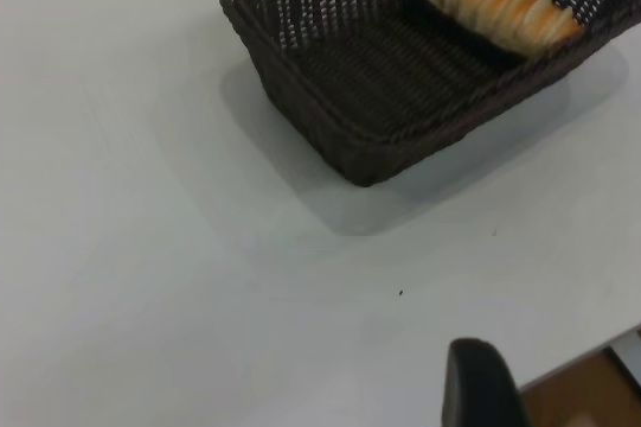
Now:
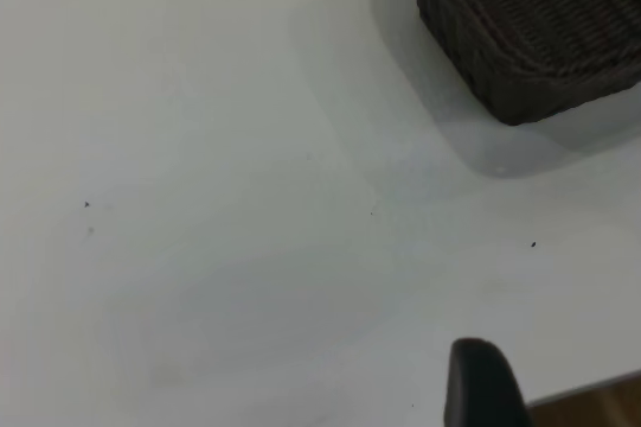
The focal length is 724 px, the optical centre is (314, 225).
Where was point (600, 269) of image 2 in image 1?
[461, 306]
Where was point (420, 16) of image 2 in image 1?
[267, 97]
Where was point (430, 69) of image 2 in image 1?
[284, 145]
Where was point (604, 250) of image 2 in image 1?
[462, 288]
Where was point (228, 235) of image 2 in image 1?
[111, 333]
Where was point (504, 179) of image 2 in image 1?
[365, 237]
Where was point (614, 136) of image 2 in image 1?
[454, 184]
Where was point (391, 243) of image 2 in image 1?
[272, 313]
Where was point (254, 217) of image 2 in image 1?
[135, 310]
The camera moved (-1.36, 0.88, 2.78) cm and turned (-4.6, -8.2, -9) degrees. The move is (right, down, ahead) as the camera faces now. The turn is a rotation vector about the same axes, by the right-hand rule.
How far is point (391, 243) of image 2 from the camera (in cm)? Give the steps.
Match in image 1: (272, 313)
Lens distortion: small
With the camera's turn undone = (272, 313) rotated by (4.6, 8.2, 9) degrees = (367, 255)
Disparity in x = 367 - 391 = -24 px
Pixels from centre = 367 - 314 = 53 px
Depth = (focal length * move right - pixels from centre * move ahead) / disparity = (724 * (-1.36) - 53 * 2.78) / (-24) = (-984.64 - 147.34) / (-24) = -1131.98 / (-24) = 47.2 cm
